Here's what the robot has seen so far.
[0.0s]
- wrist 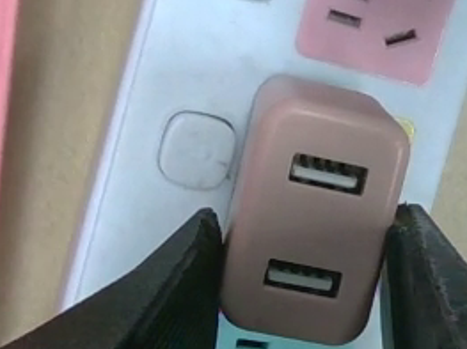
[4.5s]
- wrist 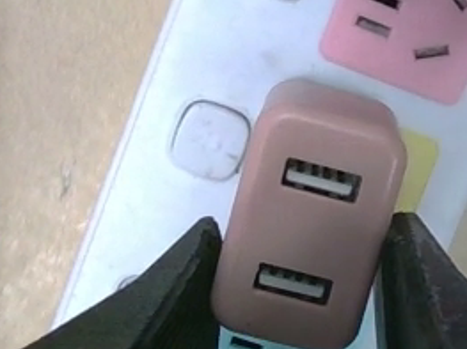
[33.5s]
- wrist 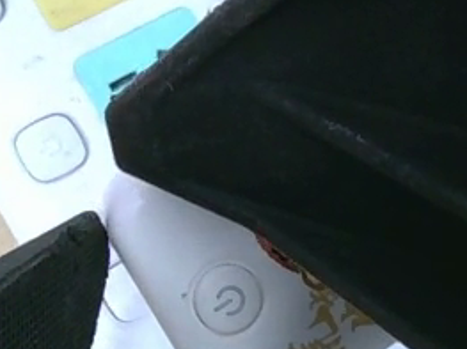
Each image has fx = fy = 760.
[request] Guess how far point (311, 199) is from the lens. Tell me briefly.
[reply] The depth at point (311, 199) is 4.0 inches.
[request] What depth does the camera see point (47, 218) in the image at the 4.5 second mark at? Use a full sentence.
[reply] Relative to the camera, point (47, 218) in the image at the 4.5 second mark sits at a depth of 8.0 inches.
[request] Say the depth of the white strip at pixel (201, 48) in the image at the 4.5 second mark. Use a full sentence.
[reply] The picture puts the white strip at pixel (201, 48) in the image at the 4.5 second mark at a depth of 6.2 inches.
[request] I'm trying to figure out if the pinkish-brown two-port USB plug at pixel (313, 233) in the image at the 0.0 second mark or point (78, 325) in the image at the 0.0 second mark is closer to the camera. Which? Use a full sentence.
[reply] In the comparison between the pinkish-brown two-port USB plug at pixel (313, 233) in the image at the 0.0 second mark and point (78, 325) in the image at the 0.0 second mark, the closer to the camera is point (78, 325) in the image at the 0.0 second mark.
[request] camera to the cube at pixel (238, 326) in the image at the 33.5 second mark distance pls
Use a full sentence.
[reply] The depth of the cube at pixel (238, 326) in the image at the 33.5 second mark is 5.8 inches.
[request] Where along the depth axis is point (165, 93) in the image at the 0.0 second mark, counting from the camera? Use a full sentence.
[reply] The range from the camera to point (165, 93) in the image at the 0.0 second mark is 6.4 inches.
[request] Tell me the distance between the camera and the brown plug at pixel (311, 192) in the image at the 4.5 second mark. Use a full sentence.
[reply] Seen from the camera, the brown plug at pixel (311, 192) in the image at the 4.5 second mark lies at a depth of 4.9 inches.
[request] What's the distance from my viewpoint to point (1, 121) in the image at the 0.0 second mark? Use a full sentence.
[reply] The distance between the lens and point (1, 121) in the image at the 0.0 second mark is 6.2 inches.
